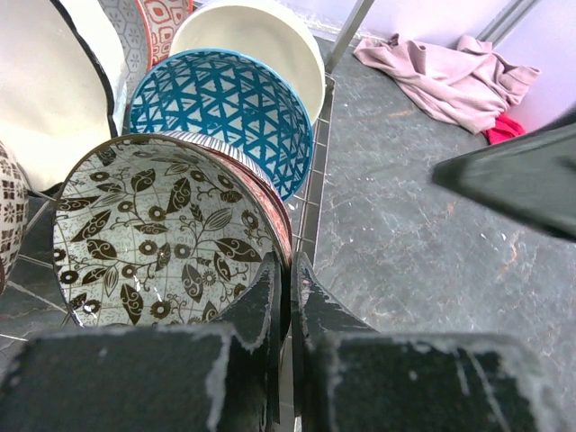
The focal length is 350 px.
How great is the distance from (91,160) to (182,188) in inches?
1.64

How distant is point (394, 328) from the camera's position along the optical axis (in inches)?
12.61

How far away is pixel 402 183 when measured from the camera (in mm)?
451

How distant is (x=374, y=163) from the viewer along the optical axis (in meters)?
0.45

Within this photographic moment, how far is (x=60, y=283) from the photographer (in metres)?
0.16

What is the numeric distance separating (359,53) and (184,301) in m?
0.54

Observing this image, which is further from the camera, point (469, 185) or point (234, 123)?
point (234, 123)

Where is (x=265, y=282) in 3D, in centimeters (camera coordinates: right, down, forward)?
(-0.9, 2.1, 11.0)

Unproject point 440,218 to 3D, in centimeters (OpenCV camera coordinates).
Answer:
(18.8, 0.4, 44.6)

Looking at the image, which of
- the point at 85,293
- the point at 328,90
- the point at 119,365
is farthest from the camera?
the point at 328,90

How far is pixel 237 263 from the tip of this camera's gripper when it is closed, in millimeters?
38

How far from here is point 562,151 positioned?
134 millimetres

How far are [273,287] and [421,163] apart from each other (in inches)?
17.61

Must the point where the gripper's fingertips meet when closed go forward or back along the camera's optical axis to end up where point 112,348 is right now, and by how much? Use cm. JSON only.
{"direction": "back", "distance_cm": 11.6}

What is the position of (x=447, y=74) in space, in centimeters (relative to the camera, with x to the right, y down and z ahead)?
(28.3, -25.9, 63.9)

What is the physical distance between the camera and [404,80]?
0.59 metres

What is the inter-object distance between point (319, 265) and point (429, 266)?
0.14m

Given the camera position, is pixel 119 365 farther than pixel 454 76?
No

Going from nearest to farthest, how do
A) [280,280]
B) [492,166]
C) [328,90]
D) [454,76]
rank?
1. [280,280]
2. [492,166]
3. [328,90]
4. [454,76]

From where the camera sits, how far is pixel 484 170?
14.1cm

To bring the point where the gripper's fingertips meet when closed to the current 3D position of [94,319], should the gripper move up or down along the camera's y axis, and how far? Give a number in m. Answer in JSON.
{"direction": "down", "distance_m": 0.030}

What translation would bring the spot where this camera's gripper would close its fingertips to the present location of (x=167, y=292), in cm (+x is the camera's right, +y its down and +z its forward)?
(-6.3, 2.1, 3.3)

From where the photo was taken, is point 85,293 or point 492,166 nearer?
point 492,166

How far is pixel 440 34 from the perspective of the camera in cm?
68.3

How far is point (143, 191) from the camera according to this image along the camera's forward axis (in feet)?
0.56

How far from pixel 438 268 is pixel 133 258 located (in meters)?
0.33

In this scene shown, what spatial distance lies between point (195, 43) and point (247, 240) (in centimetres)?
16.0
